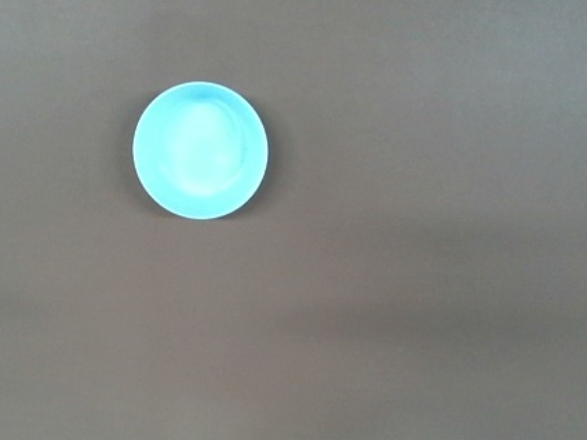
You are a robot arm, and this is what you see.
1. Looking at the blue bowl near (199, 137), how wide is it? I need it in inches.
Around 4.7 inches
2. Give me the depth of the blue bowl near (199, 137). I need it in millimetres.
Around 506 millimetres
